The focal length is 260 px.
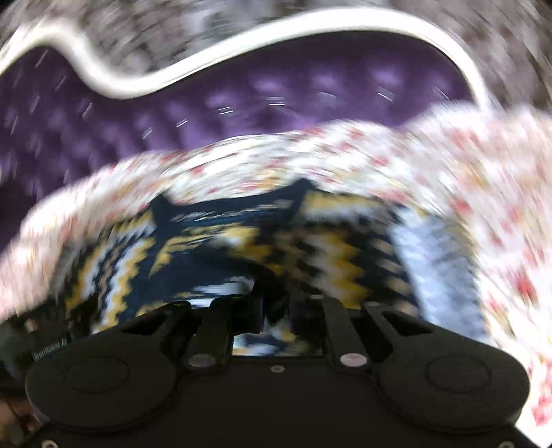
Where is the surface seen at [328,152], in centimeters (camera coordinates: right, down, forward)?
(6.1, -9.3, 30.8)

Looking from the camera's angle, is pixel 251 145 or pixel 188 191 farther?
pixel 251 145

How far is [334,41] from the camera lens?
30.8cm

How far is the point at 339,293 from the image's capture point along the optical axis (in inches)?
6.12

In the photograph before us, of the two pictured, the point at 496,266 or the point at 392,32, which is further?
the point at 392,32

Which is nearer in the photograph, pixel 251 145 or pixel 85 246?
pixel 85 246

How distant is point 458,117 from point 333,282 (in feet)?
1.17

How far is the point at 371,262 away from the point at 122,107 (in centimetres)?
54.4

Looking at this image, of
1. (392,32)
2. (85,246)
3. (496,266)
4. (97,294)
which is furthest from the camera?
(392,32)

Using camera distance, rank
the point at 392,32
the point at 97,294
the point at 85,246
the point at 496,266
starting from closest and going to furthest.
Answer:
the point at 496,266
the point at 97,294
the point at 85,246
the point at 392,32

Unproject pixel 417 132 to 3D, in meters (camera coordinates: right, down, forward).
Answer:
(0.201, -0.138, 0.318)

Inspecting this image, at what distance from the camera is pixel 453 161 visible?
0.804ft

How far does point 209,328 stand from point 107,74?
61.0cm

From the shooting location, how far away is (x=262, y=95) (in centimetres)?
36.9

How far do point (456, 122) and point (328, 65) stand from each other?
0.22 metres

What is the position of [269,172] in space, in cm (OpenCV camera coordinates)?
(-1.1, -6.4, 29.9)

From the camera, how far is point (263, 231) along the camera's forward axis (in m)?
0.21

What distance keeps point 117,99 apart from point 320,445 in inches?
23.94

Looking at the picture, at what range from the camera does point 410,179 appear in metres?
0.24

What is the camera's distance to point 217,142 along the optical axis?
1.338ft

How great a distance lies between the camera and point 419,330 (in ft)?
0.22

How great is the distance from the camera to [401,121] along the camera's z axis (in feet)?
1.15

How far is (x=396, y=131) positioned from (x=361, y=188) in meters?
0.17
